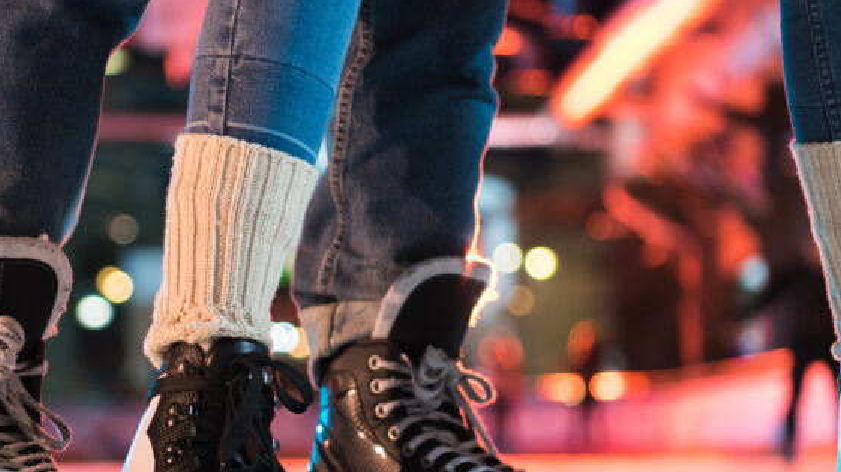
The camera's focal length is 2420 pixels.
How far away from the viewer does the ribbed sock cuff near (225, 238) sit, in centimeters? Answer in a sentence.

The depth of the ribbed sock cuff near (225, 238) is 157.7 centimeters.

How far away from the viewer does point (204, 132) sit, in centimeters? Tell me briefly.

The depth of point (204, 132) is 159.5 centimeters.

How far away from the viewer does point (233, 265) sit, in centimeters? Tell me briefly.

The depth of point (233, 265) is 157.7 centimeters.

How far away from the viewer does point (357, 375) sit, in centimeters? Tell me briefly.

The depth of point (357, 375) is 179.8 centimeters.

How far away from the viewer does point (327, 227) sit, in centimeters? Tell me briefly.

The depth of point (327, 227) is 190.7 centimeters.

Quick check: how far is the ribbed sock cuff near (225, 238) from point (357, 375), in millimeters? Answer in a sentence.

A straight line from the ribbed sock cuff near (225, 238) to point (357, 375) would be 256 millimeters long.

